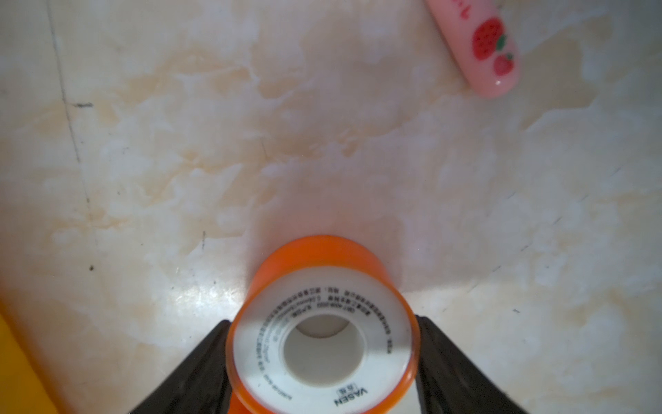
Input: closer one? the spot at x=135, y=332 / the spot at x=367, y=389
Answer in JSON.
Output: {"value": "spot at x=367, y=389"}
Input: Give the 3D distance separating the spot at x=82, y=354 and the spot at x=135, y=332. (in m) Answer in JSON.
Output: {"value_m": 0.028}
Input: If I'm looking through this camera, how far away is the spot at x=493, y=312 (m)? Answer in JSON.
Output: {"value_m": 0.116}
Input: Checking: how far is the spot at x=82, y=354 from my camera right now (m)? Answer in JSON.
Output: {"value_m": 0.111}
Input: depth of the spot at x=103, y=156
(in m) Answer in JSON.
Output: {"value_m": 0.091}
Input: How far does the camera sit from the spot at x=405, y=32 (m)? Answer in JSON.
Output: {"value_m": 0.085}
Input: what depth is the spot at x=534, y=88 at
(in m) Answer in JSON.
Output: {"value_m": 0.092}
